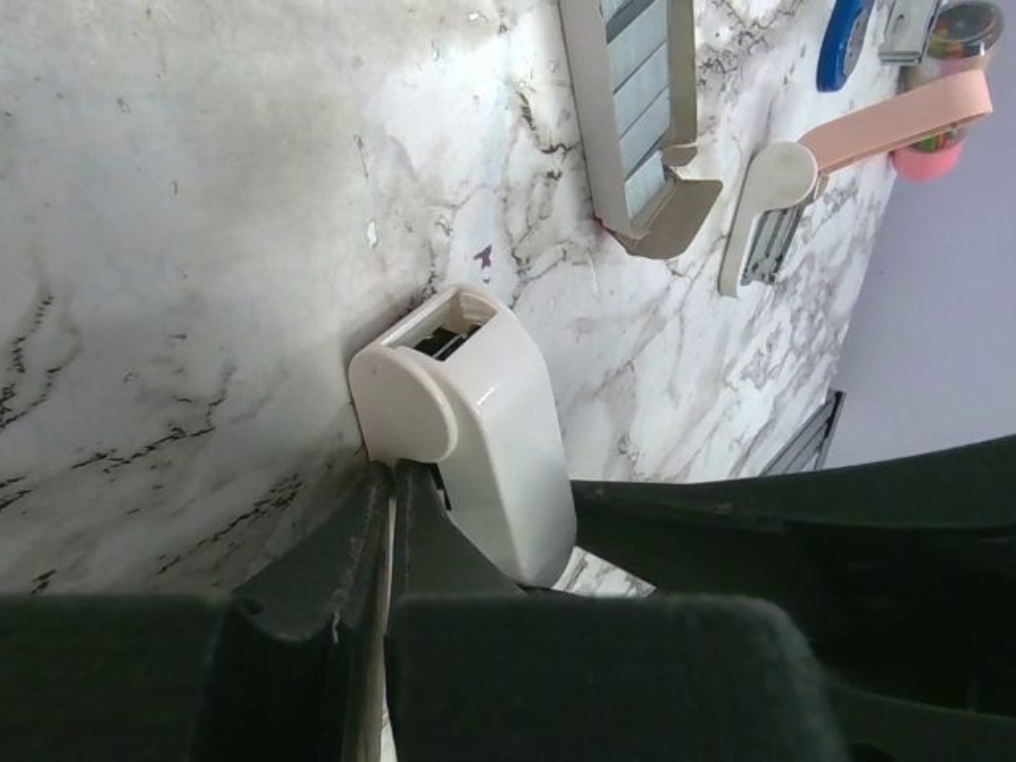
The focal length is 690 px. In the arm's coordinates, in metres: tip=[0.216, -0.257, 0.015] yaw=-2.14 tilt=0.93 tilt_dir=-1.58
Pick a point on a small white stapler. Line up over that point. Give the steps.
Small white stapler: at (448, 380)
Going straight down, the gripper lands at: (395, 476)
Offset right in the image ≈ -0.008 m (measured in the arm's xy plane; from this camera angle, the point appears right of the landing spot)
Offset up in the image ≈ 0.031 m
Image right, in the arm's axes = (cos(yaw), sin(yaw)) = (cos(-2.14), sin(-2.14)) = (-0.539, -0.842)
Image up, in the arm's axes = (-sin(yaw), cos(yaw)) = (0.842, -0.539)
Move = offset right × image right + offset up × image up = -0.008 × (-0.539, -0.842) + 0.031 × (0.842, -0.539) = (0.030, -0.010) m
New position = tip + move = (0.216, -0.257) + (0.030, -0.010) = (0.246, -0.267) m
Length of the move = √(0.030² + (-0.010)²) = 0.032 m
Lined up to begin with (within 0.02 m)? 0.032 ≥ 0.02, so no
